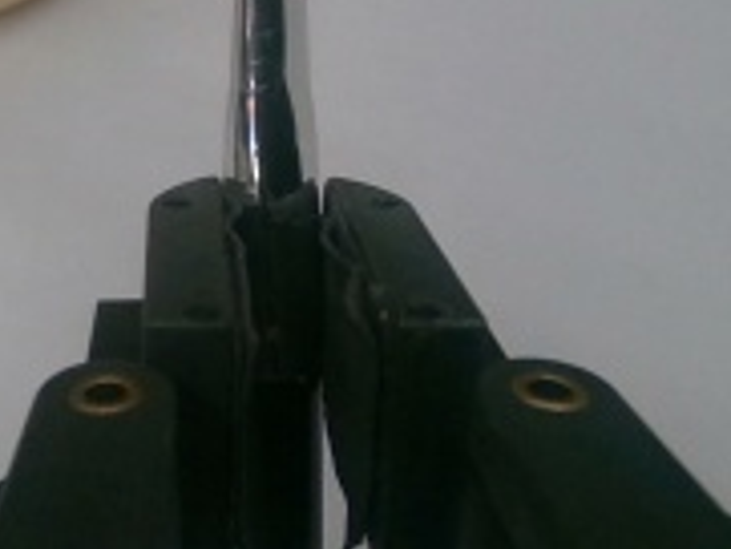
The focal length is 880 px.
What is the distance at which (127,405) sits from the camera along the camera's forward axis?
63 millimetres

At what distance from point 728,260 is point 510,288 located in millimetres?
51

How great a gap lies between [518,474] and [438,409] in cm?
1.2

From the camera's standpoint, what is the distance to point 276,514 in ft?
0.30

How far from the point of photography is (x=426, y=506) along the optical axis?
0.08m

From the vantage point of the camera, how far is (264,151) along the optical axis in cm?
8.7

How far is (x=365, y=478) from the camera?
75mm

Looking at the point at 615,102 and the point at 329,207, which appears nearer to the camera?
the point at 329,207

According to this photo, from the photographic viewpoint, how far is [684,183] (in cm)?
23.2

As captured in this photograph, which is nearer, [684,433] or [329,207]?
[329,207]

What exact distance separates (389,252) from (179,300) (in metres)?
0.02

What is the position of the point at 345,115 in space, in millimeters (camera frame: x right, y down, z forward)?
(-6, -43, 235)

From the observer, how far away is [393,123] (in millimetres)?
235

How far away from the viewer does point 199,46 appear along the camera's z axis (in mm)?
245

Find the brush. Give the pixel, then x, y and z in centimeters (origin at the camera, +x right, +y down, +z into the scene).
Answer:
(272, 18), at (-0.9, -2.6, 8.7)

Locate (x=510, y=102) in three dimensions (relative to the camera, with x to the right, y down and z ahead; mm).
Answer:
(37, -46, 241)

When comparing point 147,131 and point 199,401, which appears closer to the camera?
point 199,401

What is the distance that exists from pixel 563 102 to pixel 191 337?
0.631 feet
